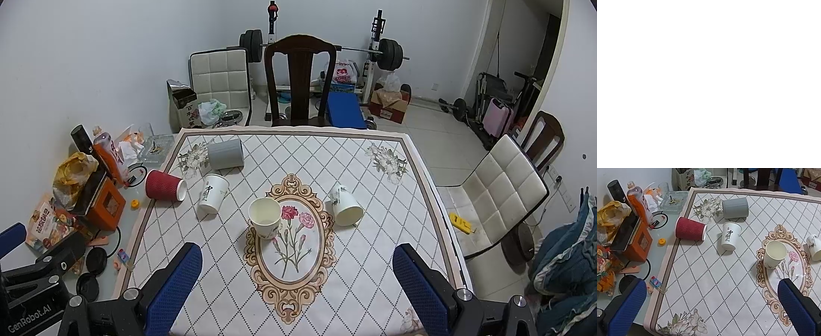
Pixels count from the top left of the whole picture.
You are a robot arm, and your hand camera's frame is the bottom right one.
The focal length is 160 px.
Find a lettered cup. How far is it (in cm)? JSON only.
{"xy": [731, 235], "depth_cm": 55.4}
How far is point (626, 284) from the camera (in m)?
0.501
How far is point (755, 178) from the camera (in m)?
2.080
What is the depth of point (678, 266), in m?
0.556
